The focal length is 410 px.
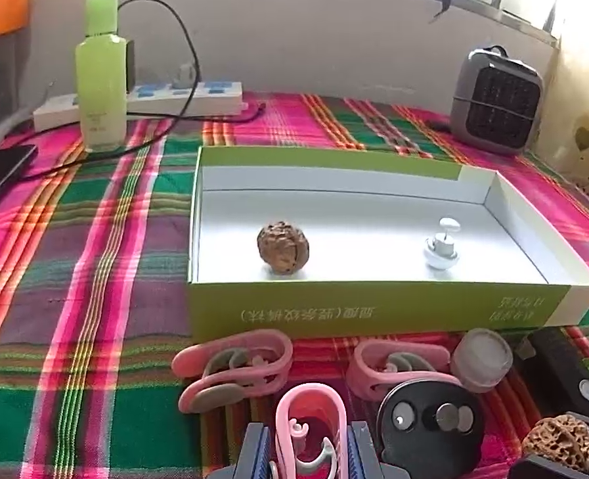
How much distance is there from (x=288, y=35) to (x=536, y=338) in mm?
581

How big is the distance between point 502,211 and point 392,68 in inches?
17.24

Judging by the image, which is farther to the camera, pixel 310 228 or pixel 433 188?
pixel 433 188

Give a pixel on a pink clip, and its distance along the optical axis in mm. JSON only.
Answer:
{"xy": [310, 444], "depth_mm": 113}

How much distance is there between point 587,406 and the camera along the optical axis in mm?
140

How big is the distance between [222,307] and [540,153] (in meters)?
0.807

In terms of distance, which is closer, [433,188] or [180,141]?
[433,188]

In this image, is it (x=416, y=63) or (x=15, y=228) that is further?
(x=416, y=63)

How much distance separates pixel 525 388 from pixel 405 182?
7.24 inches

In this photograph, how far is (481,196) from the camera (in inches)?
12.79

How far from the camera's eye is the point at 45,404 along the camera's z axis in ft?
0.453

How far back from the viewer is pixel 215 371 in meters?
0.150

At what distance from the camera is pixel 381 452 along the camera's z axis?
0.418ft

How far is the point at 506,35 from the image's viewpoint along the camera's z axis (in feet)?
2.057

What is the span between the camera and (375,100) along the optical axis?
0.677m

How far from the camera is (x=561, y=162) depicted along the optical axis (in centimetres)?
68.1

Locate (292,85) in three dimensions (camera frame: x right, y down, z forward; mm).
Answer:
(-5, -257, 639)

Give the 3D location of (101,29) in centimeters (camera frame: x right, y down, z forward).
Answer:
(-16.7, -19.6, 29.7)
